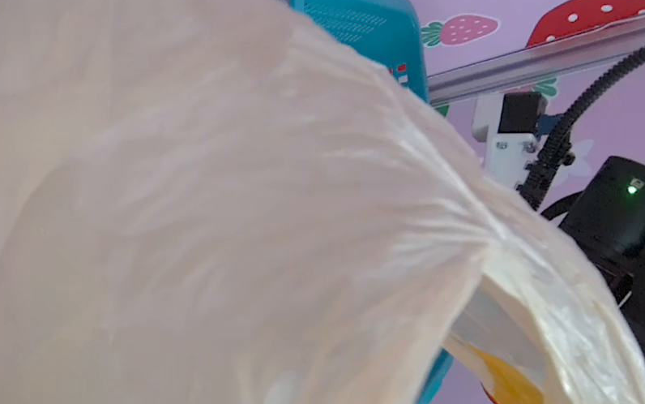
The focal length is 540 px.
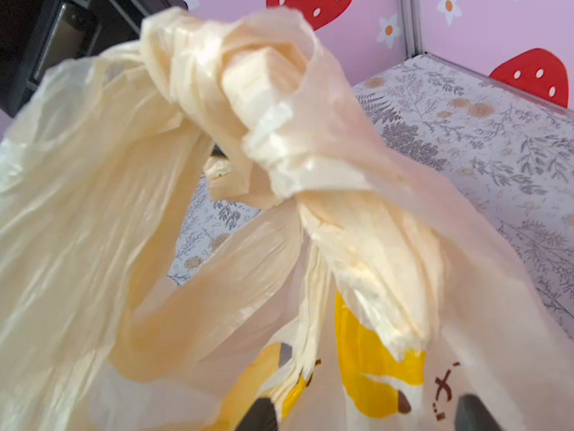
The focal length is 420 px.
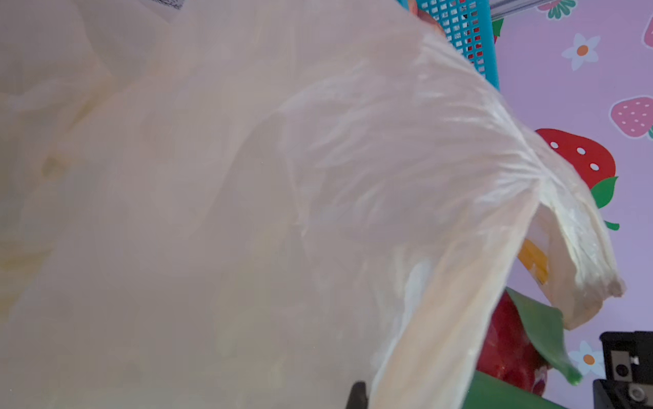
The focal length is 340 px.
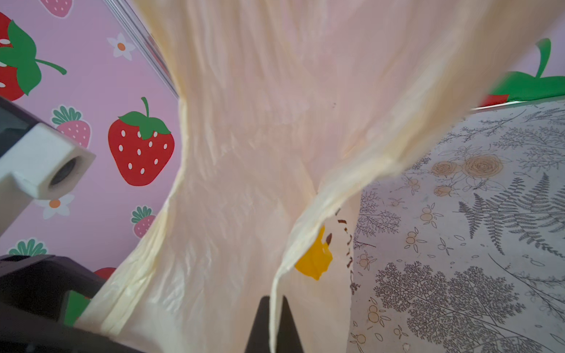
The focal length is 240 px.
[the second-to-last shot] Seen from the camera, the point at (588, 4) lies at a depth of 58.2 centimetres.
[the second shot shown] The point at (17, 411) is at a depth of 12.9 centimetres.
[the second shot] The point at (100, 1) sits 15.3 centimetres from the camera.
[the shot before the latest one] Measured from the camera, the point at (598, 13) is 57.2 centimetres away.
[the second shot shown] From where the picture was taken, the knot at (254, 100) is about 9.1 centimetres away.
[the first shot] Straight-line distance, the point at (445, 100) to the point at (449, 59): 6.1 centimetres.
